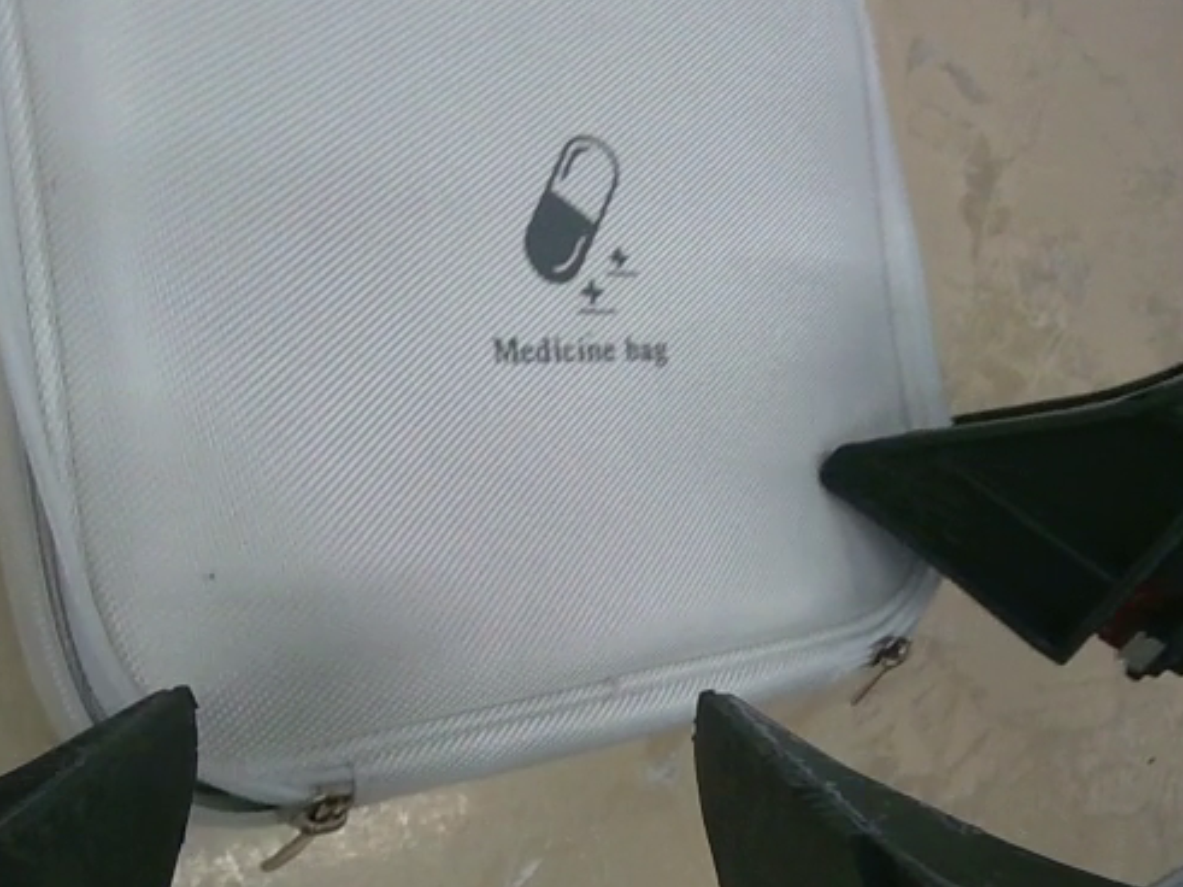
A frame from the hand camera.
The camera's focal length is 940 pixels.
measured distance the case @ (x=434, y=316) to the small dark logo @ (x=579, y=194): 2.1 inches
width across the small dark logo @ (x=579, y=194): 0.6 inches
camera range to the small dark logo @ (x=579, y=194): 9.0 inches
